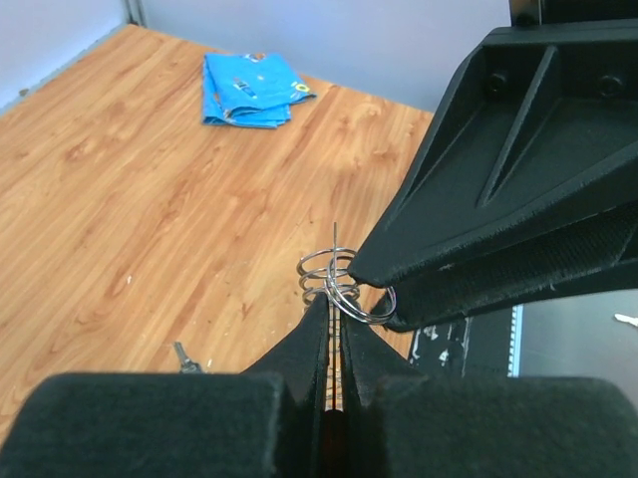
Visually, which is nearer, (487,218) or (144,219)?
(487,218)

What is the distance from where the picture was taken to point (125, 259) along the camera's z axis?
55.5cm

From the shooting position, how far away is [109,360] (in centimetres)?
47.5

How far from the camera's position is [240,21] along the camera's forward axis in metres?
0.86

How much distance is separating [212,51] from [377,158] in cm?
41.8

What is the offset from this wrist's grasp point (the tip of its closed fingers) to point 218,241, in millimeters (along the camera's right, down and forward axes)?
(-140, -16, 437)

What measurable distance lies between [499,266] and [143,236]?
1.782ft

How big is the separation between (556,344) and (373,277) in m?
0.53

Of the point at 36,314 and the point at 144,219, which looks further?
the point at 144,219

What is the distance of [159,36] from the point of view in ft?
2.88

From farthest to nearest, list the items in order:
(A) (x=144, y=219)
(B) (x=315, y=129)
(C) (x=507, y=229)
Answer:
1. (B) (x=315, y=129)
2. (A) (x=144, y=219)
3. (C) (x=507, y=229)

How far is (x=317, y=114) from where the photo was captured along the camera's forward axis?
30.47 inches

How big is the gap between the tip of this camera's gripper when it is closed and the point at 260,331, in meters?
0.38

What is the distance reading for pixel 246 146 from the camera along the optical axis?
0.70 meters

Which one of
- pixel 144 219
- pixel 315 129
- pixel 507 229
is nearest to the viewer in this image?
pixel 507 229

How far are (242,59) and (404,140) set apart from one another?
0.34 m

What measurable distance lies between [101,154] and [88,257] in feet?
0.63

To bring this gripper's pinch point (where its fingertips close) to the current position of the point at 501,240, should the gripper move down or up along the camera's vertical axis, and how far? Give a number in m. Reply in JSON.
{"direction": "up", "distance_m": 0.020}

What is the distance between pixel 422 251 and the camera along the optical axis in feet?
0.34

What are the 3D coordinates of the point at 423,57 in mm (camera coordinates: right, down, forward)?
(194, -337, 790)

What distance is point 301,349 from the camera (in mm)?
90

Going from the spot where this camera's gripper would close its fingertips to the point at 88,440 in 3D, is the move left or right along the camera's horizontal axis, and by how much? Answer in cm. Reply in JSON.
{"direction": "left", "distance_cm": 2.2}

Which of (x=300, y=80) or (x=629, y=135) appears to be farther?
(x=300, y=80)

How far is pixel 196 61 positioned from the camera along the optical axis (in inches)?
33.05

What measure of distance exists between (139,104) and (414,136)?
47.8cm

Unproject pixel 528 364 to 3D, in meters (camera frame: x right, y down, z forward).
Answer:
(0.257, 0.154, 0.512)

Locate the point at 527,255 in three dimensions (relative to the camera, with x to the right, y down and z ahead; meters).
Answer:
(0.056, 0.004, 0.113)
